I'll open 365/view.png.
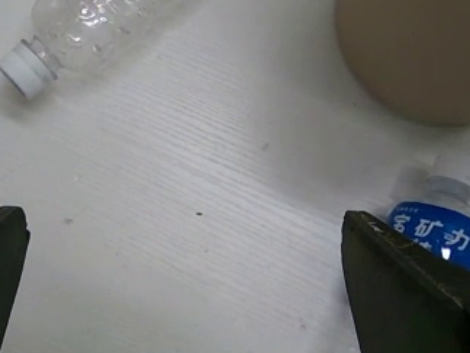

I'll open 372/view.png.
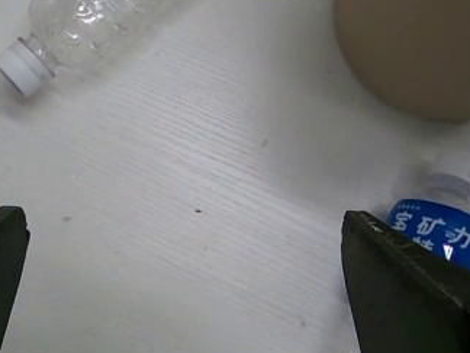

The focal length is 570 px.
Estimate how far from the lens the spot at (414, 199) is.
38.3 cm
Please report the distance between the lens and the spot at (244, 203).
39.1 cm
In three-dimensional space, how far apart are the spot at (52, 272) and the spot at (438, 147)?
28.4 cm
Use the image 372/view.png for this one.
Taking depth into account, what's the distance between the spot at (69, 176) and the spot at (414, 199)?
22.9 cm
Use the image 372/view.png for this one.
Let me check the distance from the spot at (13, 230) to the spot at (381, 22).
27.8 cm
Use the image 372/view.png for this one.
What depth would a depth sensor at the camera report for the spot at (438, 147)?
42.2 cm
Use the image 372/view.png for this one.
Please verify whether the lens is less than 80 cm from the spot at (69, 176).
Yes
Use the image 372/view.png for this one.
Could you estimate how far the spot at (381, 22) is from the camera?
35.1 cm
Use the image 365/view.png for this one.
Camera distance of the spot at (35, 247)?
36.4 cm
